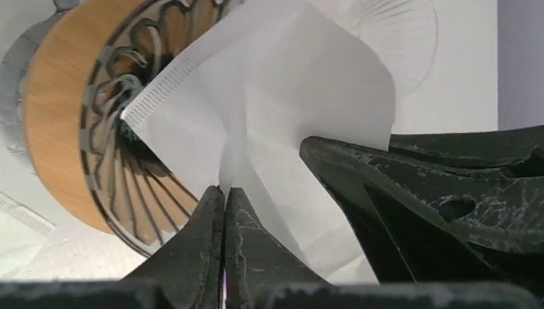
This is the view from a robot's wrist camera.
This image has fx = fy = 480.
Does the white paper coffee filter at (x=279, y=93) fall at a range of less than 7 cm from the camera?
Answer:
no
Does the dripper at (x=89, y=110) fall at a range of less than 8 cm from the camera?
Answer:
no
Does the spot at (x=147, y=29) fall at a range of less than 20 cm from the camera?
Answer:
yes
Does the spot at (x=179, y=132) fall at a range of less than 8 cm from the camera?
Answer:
no
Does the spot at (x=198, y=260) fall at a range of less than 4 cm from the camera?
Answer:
no
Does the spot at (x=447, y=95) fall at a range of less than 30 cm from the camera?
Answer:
no
